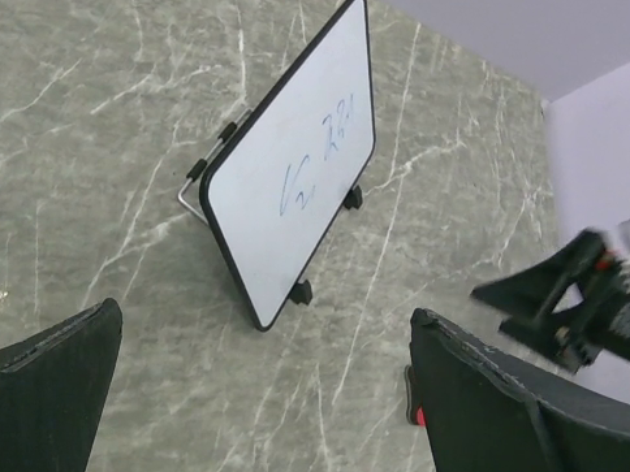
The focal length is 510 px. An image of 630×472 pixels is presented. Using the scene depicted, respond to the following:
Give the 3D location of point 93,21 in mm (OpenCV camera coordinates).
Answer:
(-225, -218, 509)

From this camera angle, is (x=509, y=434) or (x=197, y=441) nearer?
(x=509, y=434)

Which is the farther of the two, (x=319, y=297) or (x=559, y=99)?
(x=559, y=99)

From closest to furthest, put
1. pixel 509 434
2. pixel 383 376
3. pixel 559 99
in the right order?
pixel 509 434
pixel 383 376
pixel 559 99

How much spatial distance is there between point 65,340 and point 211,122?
47.8 cm

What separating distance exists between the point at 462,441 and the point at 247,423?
420mm

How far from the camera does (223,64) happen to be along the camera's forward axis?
0.59 m

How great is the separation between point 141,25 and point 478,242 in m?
0.55

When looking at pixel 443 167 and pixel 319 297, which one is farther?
pixel 443 167

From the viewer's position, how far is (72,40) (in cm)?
49.0

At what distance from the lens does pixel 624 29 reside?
0.87 m

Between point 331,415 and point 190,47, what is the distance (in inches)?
17.18

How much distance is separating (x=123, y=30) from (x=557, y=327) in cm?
51.6

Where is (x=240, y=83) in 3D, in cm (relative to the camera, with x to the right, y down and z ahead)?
(-8.8, -17.8, 59.7)

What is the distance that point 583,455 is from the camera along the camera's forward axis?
6.5 cm

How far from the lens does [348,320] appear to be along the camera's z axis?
0.60 metres

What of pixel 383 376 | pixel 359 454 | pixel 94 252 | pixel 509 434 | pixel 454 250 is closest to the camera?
pixel 509 434

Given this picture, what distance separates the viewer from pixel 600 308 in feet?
1.49

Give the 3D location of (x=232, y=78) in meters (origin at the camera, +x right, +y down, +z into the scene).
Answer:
(-0.097, -0.182, 0.593)

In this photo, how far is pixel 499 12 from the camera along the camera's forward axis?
2.732 feet

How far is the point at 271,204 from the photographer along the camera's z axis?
1.479 feet

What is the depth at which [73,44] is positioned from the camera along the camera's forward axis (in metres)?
0.49

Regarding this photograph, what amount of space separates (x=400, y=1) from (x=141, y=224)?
1.853 feet
